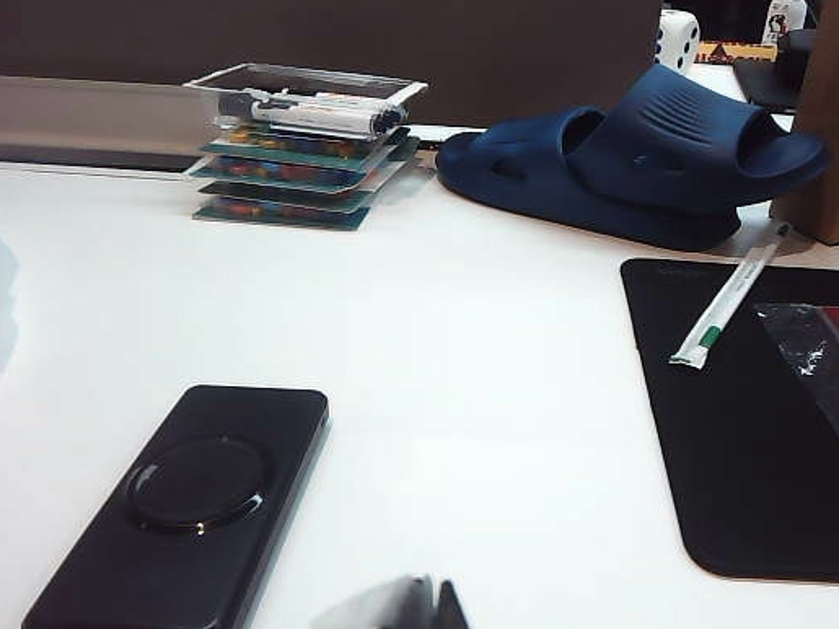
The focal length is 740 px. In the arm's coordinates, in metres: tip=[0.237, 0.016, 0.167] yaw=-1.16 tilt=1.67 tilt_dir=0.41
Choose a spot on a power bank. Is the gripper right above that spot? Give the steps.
Power bank: pixel (189, 522)
Spot straight below the gripper: below the image
Offset right in the image ≈ -0.105 m
Offset up in the image ≈ 0.145 m
Image right, in the arm's axes = (cos(yaw), sin(yaw)) = (cos(-1.16), sin(-1.16)) = (0.399, -0.917)
Image up, in the arm's axes = (-sin(yaw), cos(yaw)) = (0.917, 0.399)
Move = offset right × image right + offset up × image up = -0.105 × (0.399, -0.917) + 0.145 × (0.917, 0.399) = (0.091, 0.154) m
Target = tip + move = (0.237, 0.016) + (0.091, 0.154) = (0.328, 0.170) m
Length of the move = √(0.091² + 0.154²) = 0.179 m
Lined up (within 0.02 m)? 0.179 ≥ 0.02, so no
